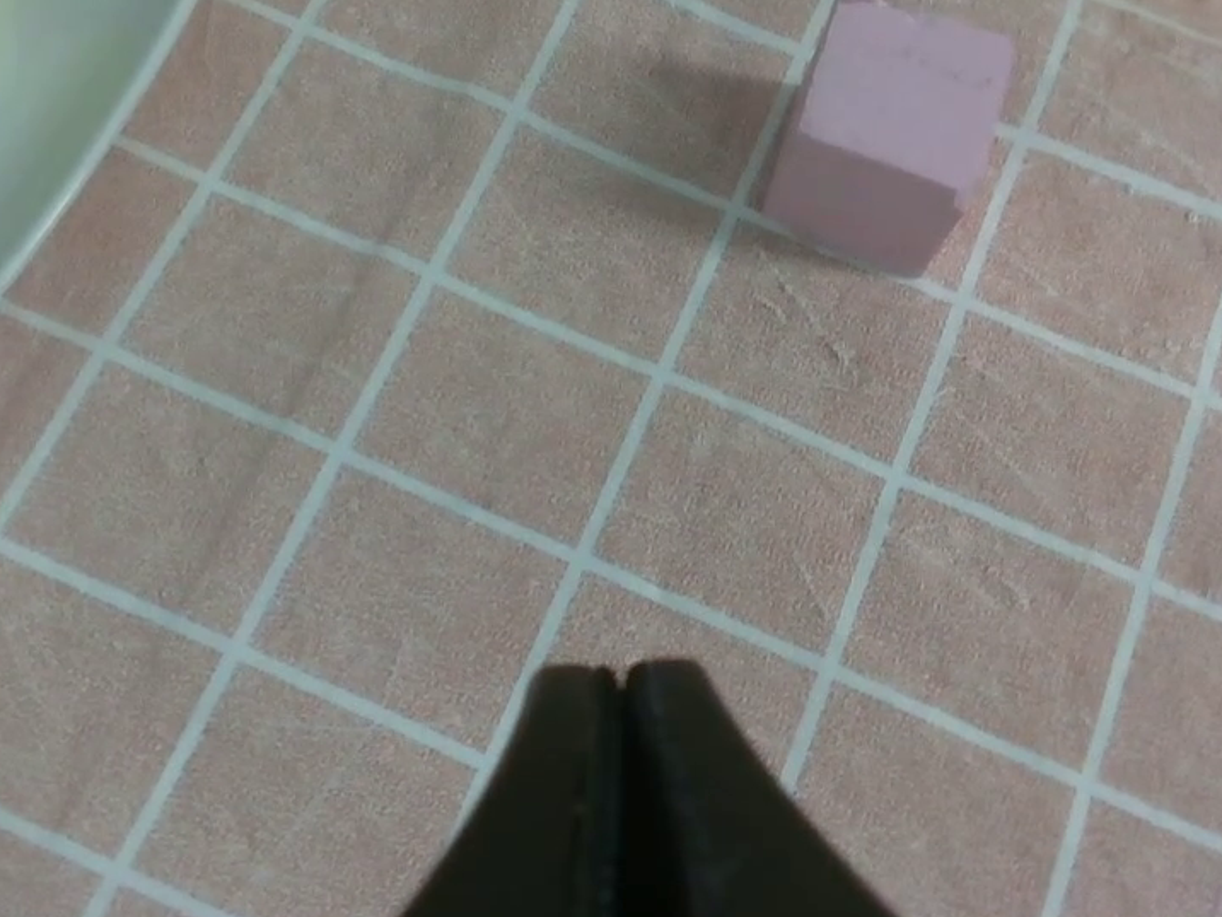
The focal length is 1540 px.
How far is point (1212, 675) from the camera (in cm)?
28.0
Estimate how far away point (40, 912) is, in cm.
25.2
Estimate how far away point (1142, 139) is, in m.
0.322
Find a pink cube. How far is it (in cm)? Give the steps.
Position in the image: (884, 149)
Opposite edges: (848, 256), (933, 17)
Size in pixels = √((933 - 848)² + (256 - 17)²) = 254 px
Physical size ≈ 4.7 cm
Distance = focal length × physical size / size in pixels = 1540 × 4.7 / 254 = 28.5 cm
